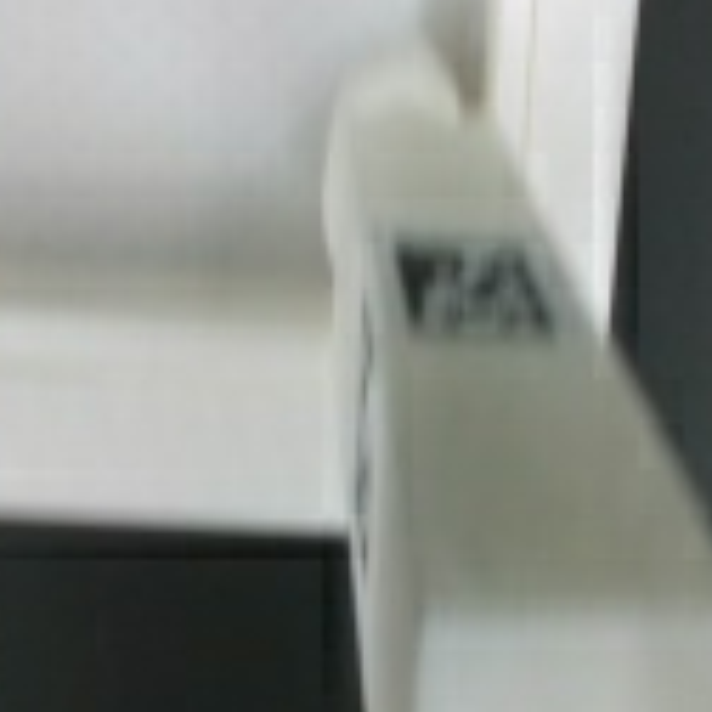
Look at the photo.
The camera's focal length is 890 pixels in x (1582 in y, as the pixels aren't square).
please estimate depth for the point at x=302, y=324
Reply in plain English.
The camera sees the point at x=302, y=324 at a depth of 20.3 centimetres.
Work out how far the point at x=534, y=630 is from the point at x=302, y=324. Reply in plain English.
The point at x=534, y=630 and the point at x=302, y=324 are 12.9 centimetres apart.
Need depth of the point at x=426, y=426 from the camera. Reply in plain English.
The point at x=426, y=426 lies at roughly 9.9 centimetres from the camera.
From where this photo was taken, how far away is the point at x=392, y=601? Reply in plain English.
Looking through the camera, the point at x=392, y=601 is about 9.4 centimetres away.
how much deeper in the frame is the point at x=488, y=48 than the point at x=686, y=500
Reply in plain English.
The offset in depth of the point at x=488, y=48 relative to the point at x=686, y=500 is 10.7 centimetres.
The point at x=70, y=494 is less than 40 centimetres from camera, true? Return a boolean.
True
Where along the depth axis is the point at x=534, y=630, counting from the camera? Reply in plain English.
From the lens, the point at x=534, y=630 is about 7.8 centimetres away.
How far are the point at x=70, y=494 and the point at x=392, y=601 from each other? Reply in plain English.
The segment joining the point at x=70, y=494 and the point at x=392, y=601 has a length of 13.1 centimetres.
